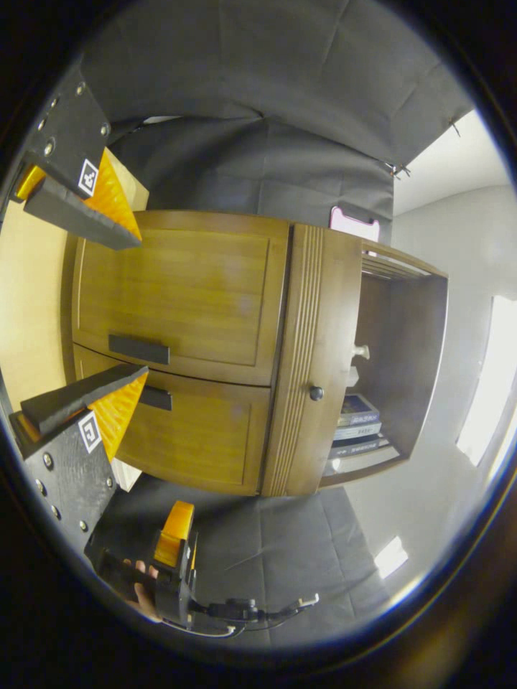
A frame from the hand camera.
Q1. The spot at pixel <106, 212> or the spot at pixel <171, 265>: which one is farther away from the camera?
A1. the spot at pixel <171, 265>

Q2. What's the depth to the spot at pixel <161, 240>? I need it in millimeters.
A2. roughly 275 mm

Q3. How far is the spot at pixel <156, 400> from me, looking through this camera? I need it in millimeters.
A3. roughly 317 mm

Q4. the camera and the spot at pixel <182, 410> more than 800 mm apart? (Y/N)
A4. N

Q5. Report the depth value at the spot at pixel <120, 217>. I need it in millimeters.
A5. roughly 88 mm

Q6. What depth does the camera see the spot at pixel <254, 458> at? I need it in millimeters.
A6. roughly 358 mm

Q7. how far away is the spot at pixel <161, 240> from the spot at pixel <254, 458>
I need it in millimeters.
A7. roughly 380 mm

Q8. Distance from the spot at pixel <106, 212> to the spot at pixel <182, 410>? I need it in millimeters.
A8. roughly 314 mm

